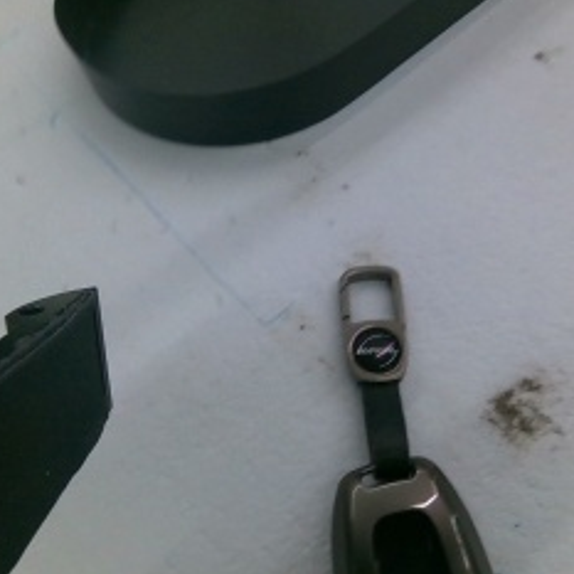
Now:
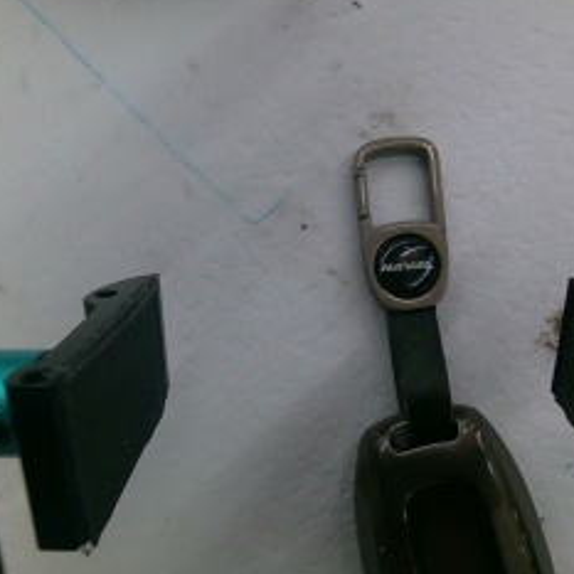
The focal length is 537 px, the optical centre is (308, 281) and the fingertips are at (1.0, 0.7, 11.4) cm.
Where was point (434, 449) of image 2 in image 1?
[397, 486]
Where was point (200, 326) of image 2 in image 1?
[216, 399]
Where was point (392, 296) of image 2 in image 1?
[365, 371]
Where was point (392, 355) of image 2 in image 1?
[366, 420]
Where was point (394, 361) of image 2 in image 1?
[367, 424]
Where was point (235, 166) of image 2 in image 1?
[255, 284]
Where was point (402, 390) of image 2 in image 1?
[374, 447]
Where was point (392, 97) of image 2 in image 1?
[369, 243]
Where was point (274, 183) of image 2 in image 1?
[283, 296]
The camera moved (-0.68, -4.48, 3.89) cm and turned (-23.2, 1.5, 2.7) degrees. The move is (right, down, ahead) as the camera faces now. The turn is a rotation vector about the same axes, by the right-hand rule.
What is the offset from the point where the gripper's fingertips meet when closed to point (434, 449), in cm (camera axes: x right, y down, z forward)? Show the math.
In image 1: (397, 486)
Lens distortion: small
With the camera's turn undone = (397, 486) rotated by (23.2, -1.5, -2.7) degrees = (381, 255)
Shift in y = 255 − 449 = -194 px
Pixels from centre = 255 − 281 = -26 px
Depth = (focal length × move down − pixels from centre × move ahead) ÷ shift = (537 × (-4.48) − (-26) × 3.89) ÷ (-194) = (-2405.76 − (-101.14)) ÷ (-194) = -2304.62 ÷ (-194) = 11.9 cm
Right of the camera = (x − centre x) × depth ÷ focal length = (434 − 308) × 11.9 ÷ 537 = 2.8 cm
Down from the camera = (y − centre y) × depth ÷ focal length = (449 − 281) × 11.9 ÷ 537 = 3.7 cm
From the fingertips = (right, down, depth) − fingertips = (2.8, 3.7, 11.9) − (1.0, 0.7, 11.4) = (1.8, 3.0, 0.5) cm
Is that point where the fingertips would close? no
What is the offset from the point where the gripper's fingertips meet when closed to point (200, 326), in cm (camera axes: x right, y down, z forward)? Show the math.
In image 1: (216, 399)
Lens distortion: small
With the camera's turn undone = (216, 399) rotated by (23.2, -1.5, -2.7) degrees = (202, 183)
Shift in y = 183 − 326 = -143 px
Pixels from centre = 183 − 281 = -98 px
Depth = (focal length × move down − pixels from centre × move ahead) ÷ shift = (537 × (-4.48) − (-98) × 3.89) ÷ (-143) = (-2405.76 − (-381.22)) ÷ (-143) = -2024.54 ÷ (-143) = 14.2 cm
Right of the camera = (x − centre x) × depth ÷ focal length = (200 − 308) × 14.2 ÷ 537 = -2.9 cm
Down from the camera = (y − centre y) × depth ÷ focal length = (326 − 281) × 14.2 ÷ 537 = 1.2 cm
From the fingertips = (right, down, depth) − fingertips = (-2.9, 1.2, 14.2) − (1.0, 0.7, 11.4) = (-3.9, 0.5, 2.8) cm
Is that point where the fingertips would close? no
